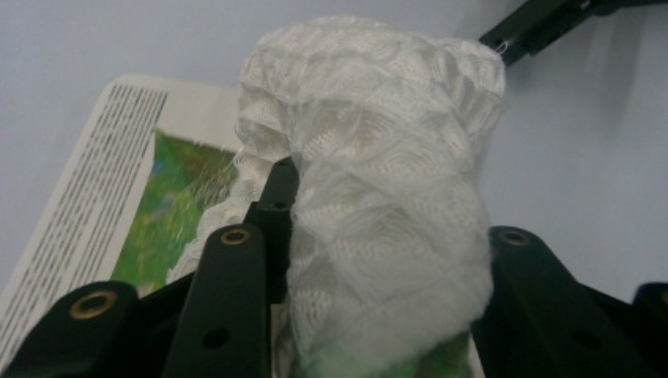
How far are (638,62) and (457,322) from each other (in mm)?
179

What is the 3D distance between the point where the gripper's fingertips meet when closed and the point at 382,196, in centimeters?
4.7

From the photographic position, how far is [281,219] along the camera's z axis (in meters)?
0.079

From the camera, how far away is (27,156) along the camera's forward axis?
134mm

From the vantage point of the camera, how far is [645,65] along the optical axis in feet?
0.529

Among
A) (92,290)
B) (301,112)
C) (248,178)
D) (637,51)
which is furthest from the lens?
(637,51)

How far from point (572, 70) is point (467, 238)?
0.472 feet

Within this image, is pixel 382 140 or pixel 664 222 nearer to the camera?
pixel 382 140

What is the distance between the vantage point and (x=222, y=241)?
75 millimetres

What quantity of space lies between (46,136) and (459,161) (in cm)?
15.7

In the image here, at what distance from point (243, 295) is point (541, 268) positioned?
0.057m

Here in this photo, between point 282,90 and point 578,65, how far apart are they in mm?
149

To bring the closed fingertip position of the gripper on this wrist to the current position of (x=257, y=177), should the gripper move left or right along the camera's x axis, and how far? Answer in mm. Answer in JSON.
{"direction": "left", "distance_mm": 35}

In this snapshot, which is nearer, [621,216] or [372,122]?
[372,122]

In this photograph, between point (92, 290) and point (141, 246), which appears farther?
point (141, 246)

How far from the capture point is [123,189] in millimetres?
130

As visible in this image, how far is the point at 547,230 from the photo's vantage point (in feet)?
0.437

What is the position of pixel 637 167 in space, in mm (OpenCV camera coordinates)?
(128, -9, 144)

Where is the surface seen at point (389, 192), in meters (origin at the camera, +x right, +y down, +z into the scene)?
(0.010, 0.001, 0.064)

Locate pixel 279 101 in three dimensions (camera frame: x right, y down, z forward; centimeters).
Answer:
(-1.5, -2.4, 9.5)

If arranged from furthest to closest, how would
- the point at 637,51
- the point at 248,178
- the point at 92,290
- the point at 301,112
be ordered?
1. the point at 637,51
2. the point at 248,178
3. the point at 301,112
4. the point at 92,290

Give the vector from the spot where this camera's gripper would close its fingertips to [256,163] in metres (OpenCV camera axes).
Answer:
(-0.036, -0.011, 0.001)

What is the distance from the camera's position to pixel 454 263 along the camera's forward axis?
0.205 feet

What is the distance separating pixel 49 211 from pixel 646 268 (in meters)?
0.227

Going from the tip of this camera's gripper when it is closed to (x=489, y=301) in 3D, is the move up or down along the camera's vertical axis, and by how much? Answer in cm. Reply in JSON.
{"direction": "down", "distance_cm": 2.1}

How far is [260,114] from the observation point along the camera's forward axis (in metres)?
0.102

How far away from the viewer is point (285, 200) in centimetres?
8.2
